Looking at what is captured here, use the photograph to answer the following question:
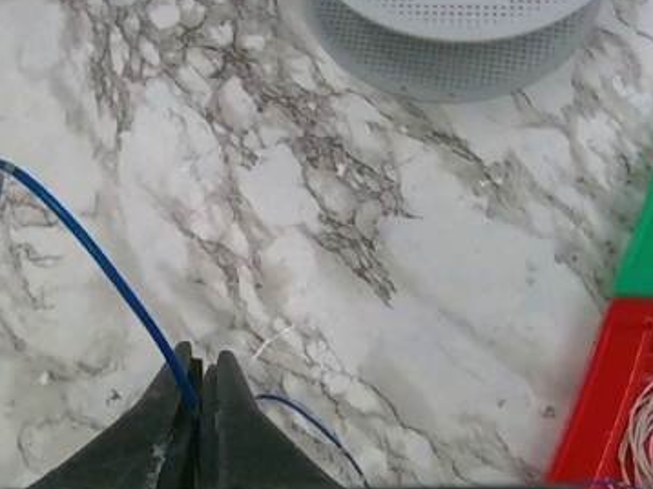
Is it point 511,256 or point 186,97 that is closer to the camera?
point 511,256

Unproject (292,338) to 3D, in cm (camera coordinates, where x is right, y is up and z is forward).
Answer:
(-2.0, -5.5, 41.7)

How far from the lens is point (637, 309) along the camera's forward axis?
37.7 cm

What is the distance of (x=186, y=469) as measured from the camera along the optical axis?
86 millimetres

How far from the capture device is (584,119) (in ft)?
1.518

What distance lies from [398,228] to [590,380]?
135mm

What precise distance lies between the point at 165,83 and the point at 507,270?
0.252 m

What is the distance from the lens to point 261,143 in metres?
0.461

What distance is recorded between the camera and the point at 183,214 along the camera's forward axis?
445 millimetres

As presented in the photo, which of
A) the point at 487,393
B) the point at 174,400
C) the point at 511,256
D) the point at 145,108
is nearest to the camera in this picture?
the point at 174,400

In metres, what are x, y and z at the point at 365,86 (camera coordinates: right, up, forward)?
(0.024, 0.102, 0.474)

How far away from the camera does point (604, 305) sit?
1.384ft

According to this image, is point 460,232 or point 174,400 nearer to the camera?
point 174,400

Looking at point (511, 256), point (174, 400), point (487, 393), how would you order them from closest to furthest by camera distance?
point (174, 400), point (487, 393), point (511, 256)

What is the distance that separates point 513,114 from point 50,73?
12.21 inches

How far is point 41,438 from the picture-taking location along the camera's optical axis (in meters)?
0.398

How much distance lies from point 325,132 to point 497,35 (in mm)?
117

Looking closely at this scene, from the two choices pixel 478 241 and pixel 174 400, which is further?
pixel 478 241

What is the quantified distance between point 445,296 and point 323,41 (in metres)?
0.190

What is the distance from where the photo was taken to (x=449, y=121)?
1.523 ft

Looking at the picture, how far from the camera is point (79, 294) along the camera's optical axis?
1.404 ft

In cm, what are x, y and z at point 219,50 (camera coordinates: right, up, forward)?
(-7.3, 13.2, 48.6)

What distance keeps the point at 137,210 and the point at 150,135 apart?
5.3 centimetres
